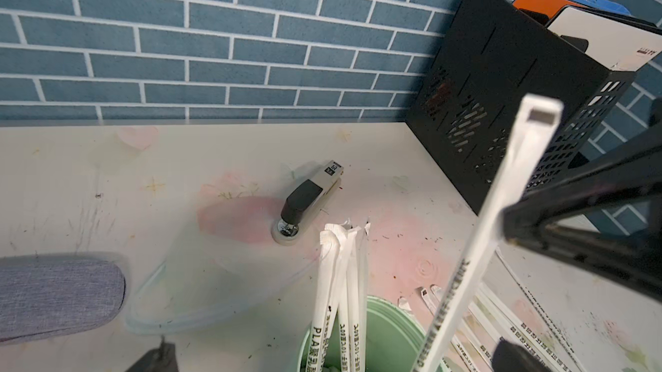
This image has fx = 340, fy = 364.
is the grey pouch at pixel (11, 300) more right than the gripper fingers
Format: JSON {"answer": false}
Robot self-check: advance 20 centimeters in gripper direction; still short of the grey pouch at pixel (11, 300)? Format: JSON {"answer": false}
